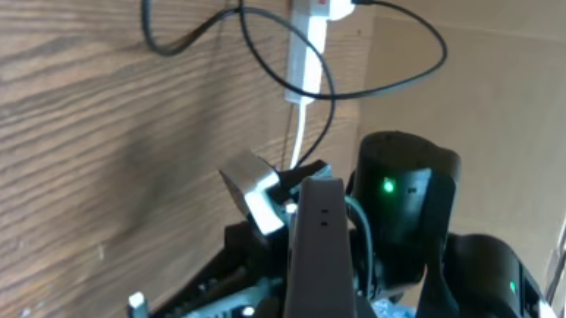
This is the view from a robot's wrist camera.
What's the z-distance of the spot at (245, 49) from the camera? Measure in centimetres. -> The spot at (245, 49) sits about 44.1 cm away.
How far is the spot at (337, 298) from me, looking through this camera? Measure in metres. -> Depth: 0.080 m.
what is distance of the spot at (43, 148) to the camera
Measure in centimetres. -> The spot at (43, 148) sits about 25.2 cm away.
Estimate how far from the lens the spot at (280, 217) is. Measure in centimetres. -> The depth is 27.9 cm.
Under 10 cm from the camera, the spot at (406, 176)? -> no
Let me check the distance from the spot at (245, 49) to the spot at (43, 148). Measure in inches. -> It comes to 9.1 in.
